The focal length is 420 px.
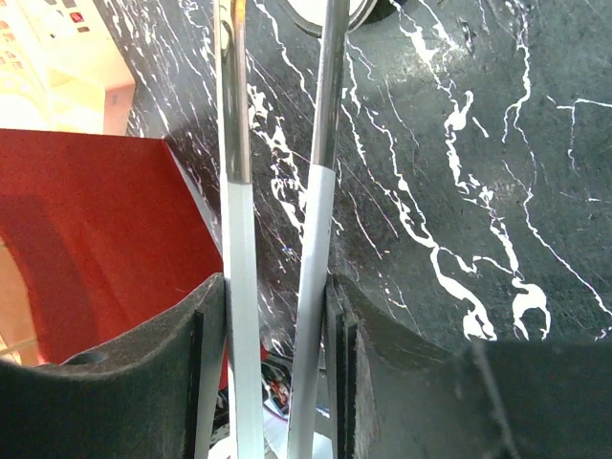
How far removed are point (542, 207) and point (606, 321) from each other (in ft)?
0.195

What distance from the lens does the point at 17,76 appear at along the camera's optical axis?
0.709 meters

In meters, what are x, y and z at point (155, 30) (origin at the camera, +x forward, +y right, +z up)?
(0.421, -0.154, 0.204)

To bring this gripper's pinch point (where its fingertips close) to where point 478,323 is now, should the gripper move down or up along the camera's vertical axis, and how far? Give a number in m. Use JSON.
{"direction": "down", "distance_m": 0.038}

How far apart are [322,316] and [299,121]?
197 millimetres

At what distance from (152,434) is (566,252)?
18.9 cm

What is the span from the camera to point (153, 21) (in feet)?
1.362

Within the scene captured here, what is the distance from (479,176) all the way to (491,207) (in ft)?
0.055

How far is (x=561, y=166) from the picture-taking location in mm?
173

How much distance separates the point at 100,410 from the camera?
50 millimetres

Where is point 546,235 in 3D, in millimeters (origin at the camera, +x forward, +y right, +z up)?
(192, 111, -3)

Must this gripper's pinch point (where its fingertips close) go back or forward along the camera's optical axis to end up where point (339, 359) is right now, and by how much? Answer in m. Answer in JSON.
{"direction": "back", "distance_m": 0.037}

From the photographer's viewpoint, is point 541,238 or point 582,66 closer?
point 582,66

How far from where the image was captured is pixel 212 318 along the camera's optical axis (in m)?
0.120

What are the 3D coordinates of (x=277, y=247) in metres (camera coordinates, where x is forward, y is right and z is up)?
(0.422, -0.029, -0.018)

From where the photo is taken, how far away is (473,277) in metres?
0.237

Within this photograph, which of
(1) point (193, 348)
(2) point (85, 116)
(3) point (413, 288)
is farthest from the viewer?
(2) point (85, 116)

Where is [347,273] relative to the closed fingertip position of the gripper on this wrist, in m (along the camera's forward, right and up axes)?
(0.193, 0.044, -0.018)

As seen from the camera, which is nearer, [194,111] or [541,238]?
[541,238]

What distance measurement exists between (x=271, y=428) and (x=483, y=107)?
60.5 centimetres

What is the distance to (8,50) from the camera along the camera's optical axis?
662 millimetres

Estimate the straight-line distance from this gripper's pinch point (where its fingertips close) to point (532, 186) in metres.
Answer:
0.124

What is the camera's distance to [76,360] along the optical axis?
0.073 meters

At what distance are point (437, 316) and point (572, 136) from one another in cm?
14.8

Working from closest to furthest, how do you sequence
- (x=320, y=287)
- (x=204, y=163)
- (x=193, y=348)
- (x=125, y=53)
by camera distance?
1. (x=193, y=348)
2. (x=320, y=287)
3. (x=204, y=163)
4. (x=125, y=53)

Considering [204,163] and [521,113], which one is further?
[204,163]

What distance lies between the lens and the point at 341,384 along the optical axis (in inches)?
4.31
